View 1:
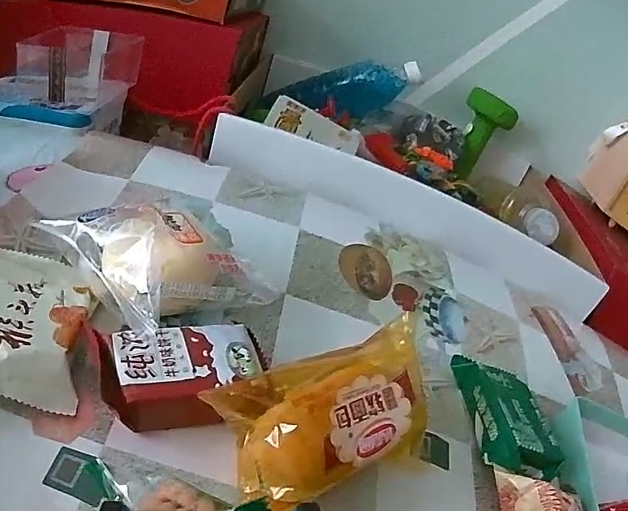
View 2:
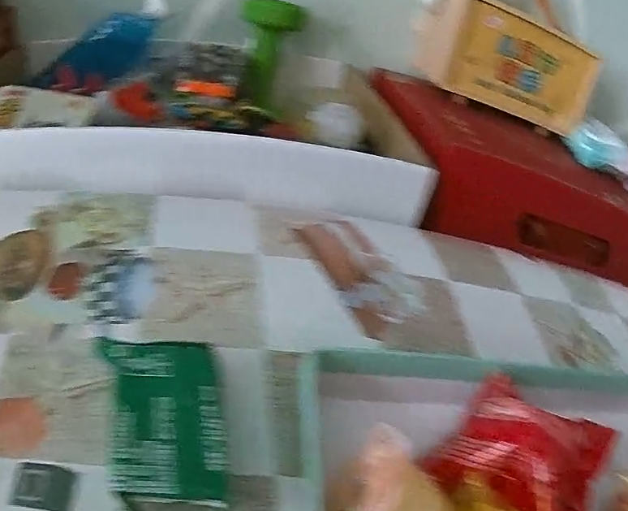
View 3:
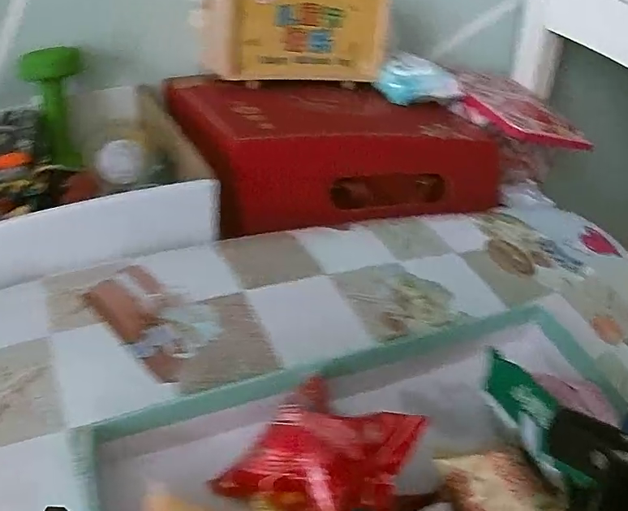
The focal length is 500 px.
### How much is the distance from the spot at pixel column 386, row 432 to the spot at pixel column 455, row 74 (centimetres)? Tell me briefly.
That's roughly 60.3 centimetres.

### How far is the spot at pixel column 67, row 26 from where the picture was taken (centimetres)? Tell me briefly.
51.1 centimetres.

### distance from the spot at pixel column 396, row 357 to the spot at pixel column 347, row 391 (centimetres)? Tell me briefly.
Best guess: 3.4 centimetres.

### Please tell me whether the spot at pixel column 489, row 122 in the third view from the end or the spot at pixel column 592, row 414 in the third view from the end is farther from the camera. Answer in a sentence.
The spot at pixel column 489, row 122 in the third view from the end is further away.

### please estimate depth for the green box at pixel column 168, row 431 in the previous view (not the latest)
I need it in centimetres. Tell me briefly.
Roughly 16.0 centimetres from the viewpoint.

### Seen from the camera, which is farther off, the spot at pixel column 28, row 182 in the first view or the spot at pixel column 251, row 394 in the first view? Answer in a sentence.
I'd go with the spot at pixel column 28, row 182 in the first view.

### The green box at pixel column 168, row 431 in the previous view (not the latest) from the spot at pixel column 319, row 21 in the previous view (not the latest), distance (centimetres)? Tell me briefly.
~56.6 centimetres

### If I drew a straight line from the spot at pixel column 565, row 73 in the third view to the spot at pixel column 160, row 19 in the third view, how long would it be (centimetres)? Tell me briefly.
My estimate is 77.7 centimetres.

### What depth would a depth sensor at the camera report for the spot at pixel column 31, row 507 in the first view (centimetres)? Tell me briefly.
Somewhere near 14.5 centimetres.

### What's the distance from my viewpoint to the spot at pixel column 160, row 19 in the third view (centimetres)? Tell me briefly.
Approximately 56.1 centimetres.

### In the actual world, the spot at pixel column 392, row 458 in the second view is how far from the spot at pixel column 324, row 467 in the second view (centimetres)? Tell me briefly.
Straight line: 4.5 centimetres.

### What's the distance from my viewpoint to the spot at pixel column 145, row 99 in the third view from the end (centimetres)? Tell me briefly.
I'd say 50.9 centimetres.

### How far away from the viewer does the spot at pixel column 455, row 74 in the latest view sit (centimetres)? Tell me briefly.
Approximately 66.2 centimetres.

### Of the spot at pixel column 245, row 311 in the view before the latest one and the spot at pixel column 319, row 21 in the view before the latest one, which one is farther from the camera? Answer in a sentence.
The spot at pixel column 319, row 21 in the view before the latest one is the more distant one.

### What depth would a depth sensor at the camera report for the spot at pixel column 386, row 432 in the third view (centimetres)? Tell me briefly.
Its depth is about 19.1 centimetres.

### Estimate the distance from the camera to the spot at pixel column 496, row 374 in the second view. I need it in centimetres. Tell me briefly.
Roughly 22.6 centimetres from the viewpoint.

